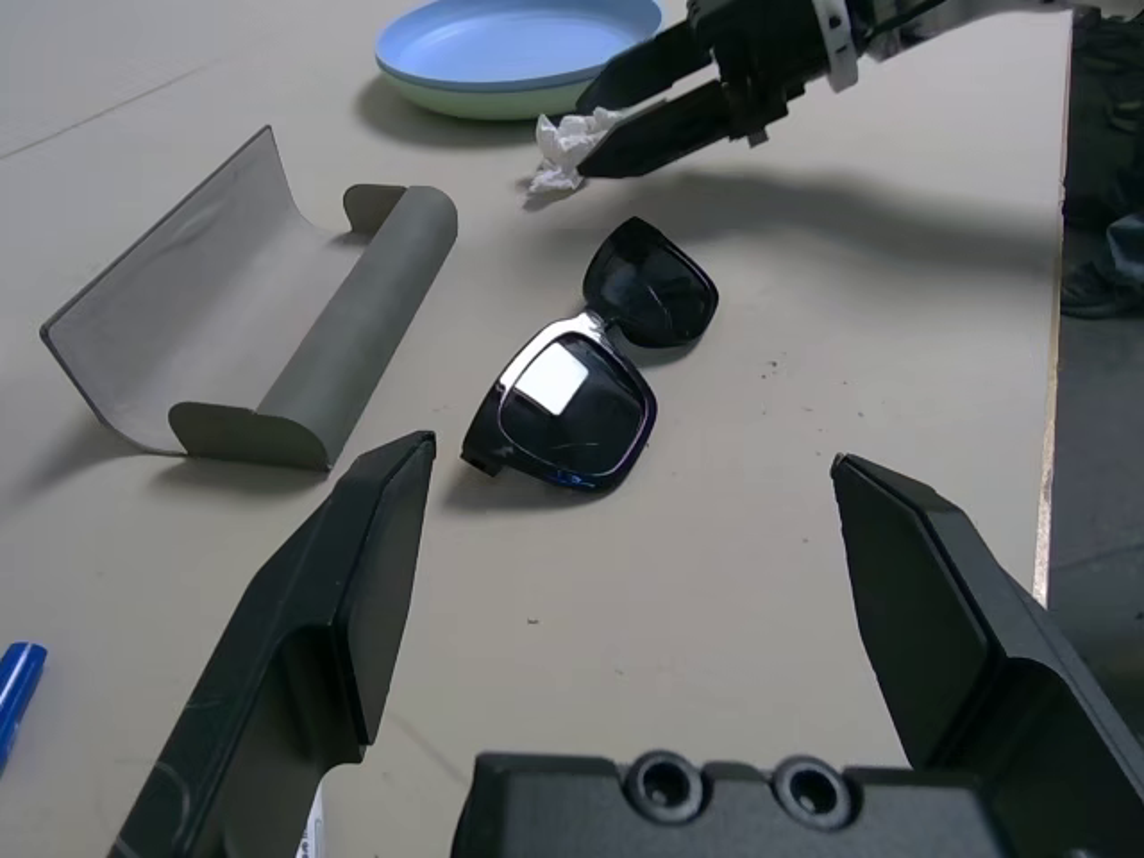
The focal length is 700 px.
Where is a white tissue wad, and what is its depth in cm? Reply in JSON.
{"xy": [565, 143], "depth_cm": 36.1}
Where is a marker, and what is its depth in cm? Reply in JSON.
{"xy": [22, 665], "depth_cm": 19.1}
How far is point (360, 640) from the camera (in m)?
0.085
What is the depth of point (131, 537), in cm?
23.2
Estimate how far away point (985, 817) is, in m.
0.056
